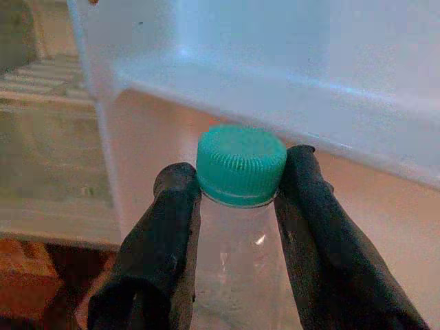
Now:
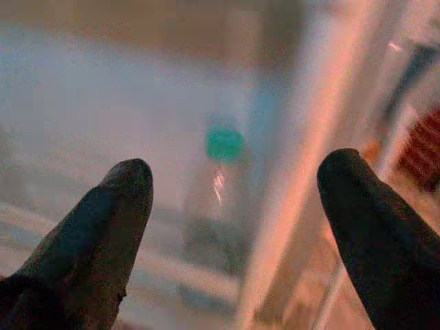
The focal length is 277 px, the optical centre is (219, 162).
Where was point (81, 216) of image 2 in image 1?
on the gripper
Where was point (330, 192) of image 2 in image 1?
on the gripper
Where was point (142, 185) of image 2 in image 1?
on the gripper
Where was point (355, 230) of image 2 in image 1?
on the gripper
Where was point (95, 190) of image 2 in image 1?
on the gripper
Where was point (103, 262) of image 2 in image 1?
on the gripper
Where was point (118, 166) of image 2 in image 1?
on the gripper
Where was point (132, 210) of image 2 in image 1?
on the gripper
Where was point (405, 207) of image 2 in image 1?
on the gripper
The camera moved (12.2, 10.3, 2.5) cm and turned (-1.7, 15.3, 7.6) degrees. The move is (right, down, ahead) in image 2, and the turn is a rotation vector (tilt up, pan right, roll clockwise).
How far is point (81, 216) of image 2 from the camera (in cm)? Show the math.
Match in image 1: it moves with the camera, so can't triangulate
Depth: about 6.5 cm
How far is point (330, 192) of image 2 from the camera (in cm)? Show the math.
Match in image 1: it moves with the camera, so can't triangulate
Depth: about 9.2 cm
